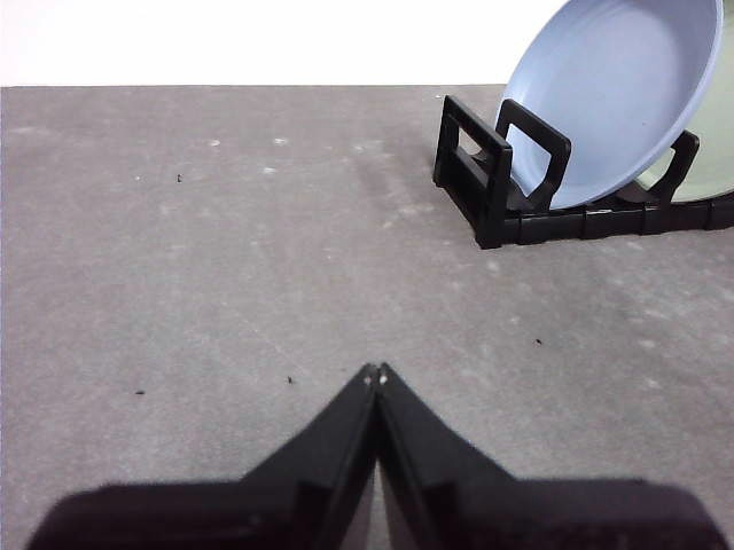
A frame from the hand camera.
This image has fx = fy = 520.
Which of the point at (454,461) and the point at (710,340) is at the greater distance from the camera? The point at (710,340).
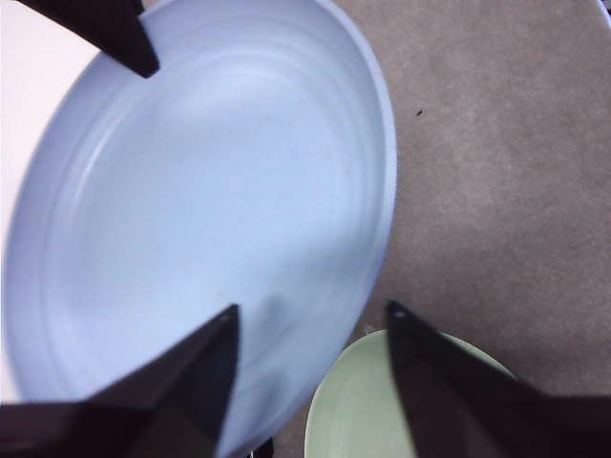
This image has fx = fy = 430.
Which of the point at (446,302) and the point at (98,271) is at the greater distance from the camera? The point at (446,302).
